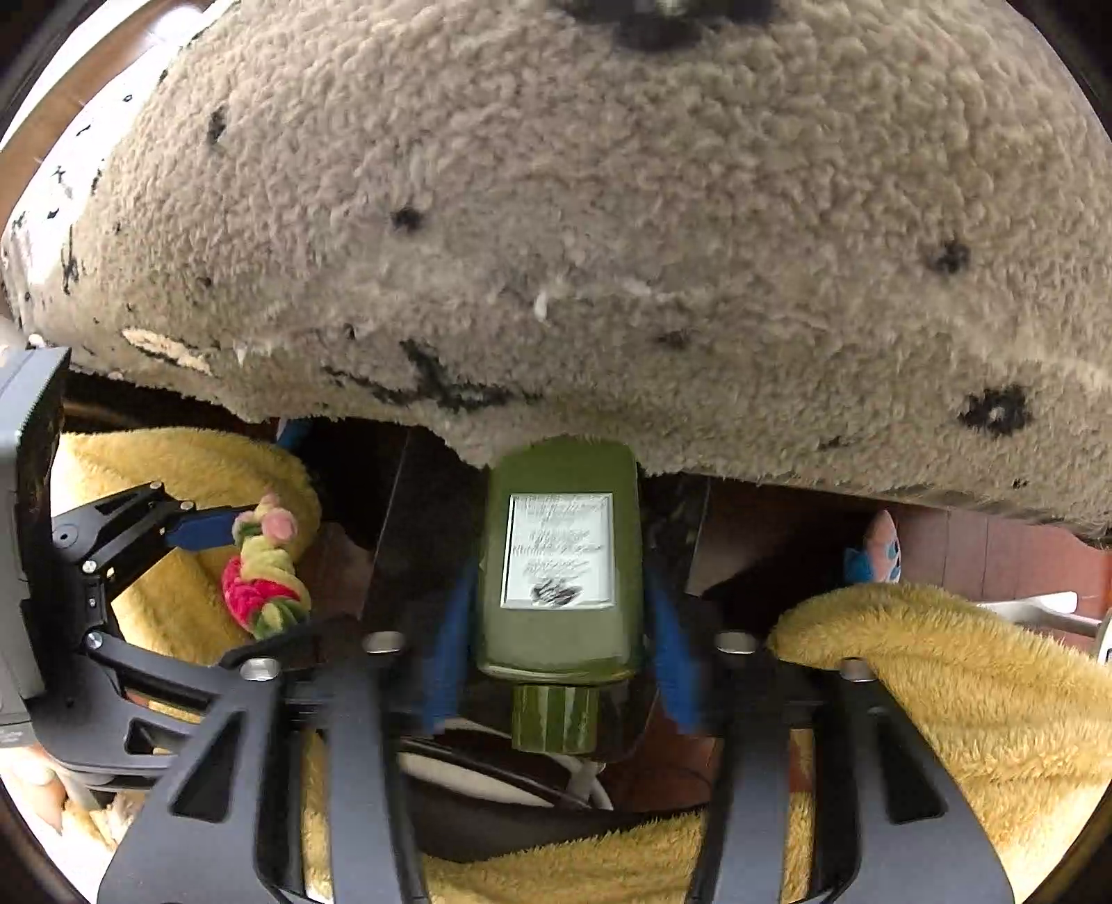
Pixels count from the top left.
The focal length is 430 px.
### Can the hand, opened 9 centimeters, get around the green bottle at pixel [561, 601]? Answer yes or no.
yes

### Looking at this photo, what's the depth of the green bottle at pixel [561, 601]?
It's about 9.3 centimeters away.

